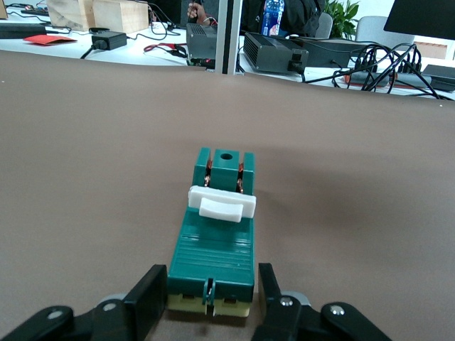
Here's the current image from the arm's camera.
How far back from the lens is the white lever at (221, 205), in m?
0.146 m

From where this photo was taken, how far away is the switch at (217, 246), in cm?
14.7 cm

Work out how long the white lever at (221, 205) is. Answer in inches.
1.4 in

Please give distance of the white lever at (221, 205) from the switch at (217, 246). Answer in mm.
22 mm

